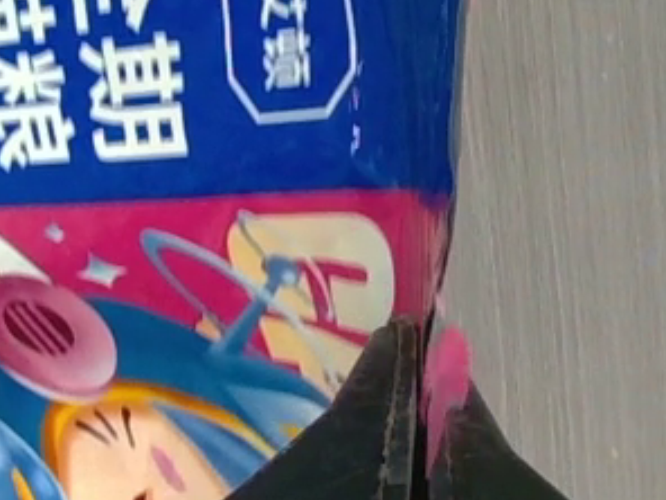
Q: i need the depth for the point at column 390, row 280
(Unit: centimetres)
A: 15.6cm
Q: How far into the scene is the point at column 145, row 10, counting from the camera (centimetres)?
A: 16.1cm
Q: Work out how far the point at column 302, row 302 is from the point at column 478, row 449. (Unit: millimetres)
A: 71mm
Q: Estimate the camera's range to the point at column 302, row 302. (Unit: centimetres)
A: 16.9cm
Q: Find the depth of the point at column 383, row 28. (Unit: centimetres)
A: 14.3cm
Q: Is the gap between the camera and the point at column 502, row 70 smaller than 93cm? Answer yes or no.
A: yes
